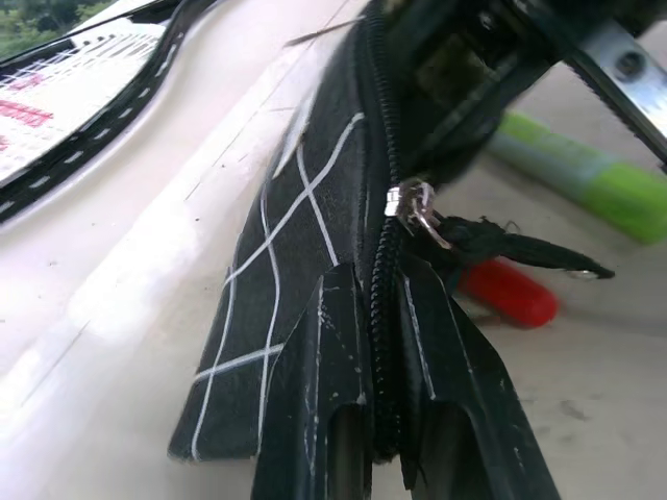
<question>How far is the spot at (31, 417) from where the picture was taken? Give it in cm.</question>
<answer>15.7 cm</answer>
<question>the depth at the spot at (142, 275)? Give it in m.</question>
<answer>0.196 m</answer>
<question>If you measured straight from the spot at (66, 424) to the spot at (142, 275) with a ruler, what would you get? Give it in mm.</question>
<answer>70 mm</answer>
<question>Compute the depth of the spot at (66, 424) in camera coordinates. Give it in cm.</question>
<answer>15.1 cm</answer>
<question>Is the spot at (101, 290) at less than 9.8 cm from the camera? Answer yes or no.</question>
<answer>no</answer>
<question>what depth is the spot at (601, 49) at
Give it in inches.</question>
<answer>3.8 in</answer>
